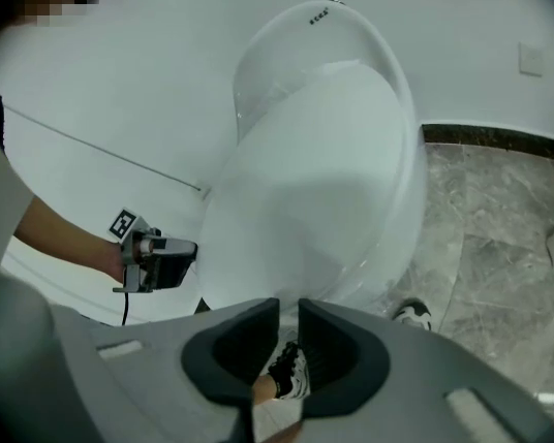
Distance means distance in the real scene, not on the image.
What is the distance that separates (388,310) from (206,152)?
1.037 metres

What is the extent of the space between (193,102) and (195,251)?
33.78 inches

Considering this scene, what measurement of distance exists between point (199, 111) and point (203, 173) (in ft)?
1.154

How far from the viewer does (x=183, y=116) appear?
0.666 meters

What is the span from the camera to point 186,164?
739mm

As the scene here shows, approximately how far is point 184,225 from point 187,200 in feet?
0.437

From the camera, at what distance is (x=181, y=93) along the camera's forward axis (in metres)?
0.620

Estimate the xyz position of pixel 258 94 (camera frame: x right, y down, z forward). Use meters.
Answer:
(-0.054, -0.345, 0.357)

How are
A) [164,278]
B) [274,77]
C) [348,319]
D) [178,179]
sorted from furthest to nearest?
[178,179] > [274,77] > [164,278] > [348,319]

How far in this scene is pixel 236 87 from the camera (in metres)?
0.356

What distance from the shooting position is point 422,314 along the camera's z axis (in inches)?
9.90

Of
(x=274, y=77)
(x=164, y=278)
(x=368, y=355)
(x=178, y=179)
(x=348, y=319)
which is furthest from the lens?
(x=178, y=179)

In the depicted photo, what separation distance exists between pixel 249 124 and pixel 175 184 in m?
0.547

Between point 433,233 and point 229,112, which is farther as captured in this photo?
point 229,112

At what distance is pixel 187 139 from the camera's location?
0.711m

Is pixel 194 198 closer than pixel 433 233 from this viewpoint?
No

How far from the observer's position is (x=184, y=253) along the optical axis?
0.247 meters

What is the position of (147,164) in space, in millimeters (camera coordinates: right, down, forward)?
(-630, -272, 621)

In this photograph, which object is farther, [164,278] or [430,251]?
[430,251]

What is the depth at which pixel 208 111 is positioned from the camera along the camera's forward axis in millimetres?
733

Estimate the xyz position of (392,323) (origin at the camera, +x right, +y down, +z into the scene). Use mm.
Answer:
(55, 50, 57)

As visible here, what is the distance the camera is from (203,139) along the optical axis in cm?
76.1

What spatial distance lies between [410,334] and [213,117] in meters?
1.045
